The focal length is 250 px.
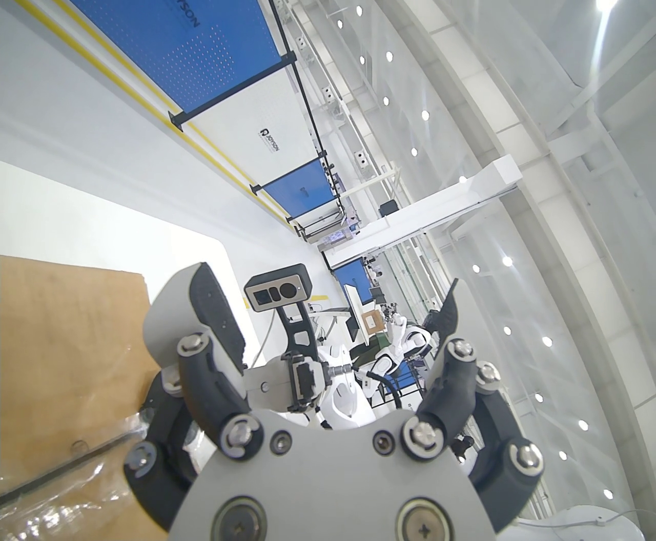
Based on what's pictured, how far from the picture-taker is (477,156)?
504.1 centimetres

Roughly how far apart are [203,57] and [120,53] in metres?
0.527

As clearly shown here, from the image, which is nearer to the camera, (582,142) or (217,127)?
(217,127)

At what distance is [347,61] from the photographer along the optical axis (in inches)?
235.44

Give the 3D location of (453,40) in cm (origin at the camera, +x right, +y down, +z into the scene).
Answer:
(225.7, -440.2, 435.0)

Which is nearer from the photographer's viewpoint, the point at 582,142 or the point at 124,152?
the point at 124,152

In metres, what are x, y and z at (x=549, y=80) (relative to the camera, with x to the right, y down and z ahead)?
(3.321, -2.964, 3.430)

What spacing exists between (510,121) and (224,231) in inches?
201.97

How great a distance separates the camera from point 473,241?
6.193 meters

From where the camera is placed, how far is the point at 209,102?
2.004 m

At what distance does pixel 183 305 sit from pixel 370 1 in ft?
24.827

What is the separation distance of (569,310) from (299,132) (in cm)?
577.7

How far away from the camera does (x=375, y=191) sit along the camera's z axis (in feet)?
20.641

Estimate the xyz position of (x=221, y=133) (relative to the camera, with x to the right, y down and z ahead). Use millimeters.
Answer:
(-1112, -1349, 2345)

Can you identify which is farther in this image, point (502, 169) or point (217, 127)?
point (502, 169)

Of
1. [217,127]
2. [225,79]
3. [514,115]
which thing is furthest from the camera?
[514,115]

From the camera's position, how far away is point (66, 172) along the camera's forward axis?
3.242 ft

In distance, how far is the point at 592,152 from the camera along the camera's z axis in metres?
3.453

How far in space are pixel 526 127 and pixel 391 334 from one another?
4.559 m

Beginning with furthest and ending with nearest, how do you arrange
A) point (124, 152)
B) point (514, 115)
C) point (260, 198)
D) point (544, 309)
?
point (544, 309)
point (514, 115)
point (260, 198)
point (124, 152)

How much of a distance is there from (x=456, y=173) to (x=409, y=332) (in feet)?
14.810

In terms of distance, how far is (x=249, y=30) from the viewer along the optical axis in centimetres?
160.8

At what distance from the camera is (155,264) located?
443mm
